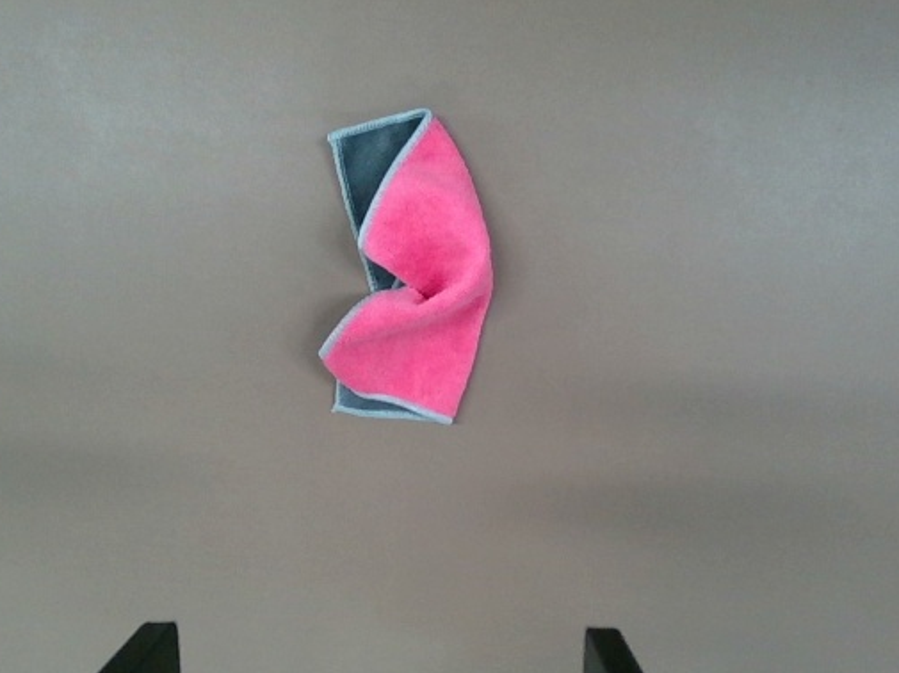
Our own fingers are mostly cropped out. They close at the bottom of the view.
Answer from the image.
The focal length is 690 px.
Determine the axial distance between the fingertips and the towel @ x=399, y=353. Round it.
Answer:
~38 centimeters
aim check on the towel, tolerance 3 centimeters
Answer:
no
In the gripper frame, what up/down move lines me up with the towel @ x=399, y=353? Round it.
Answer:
5 centimeters up
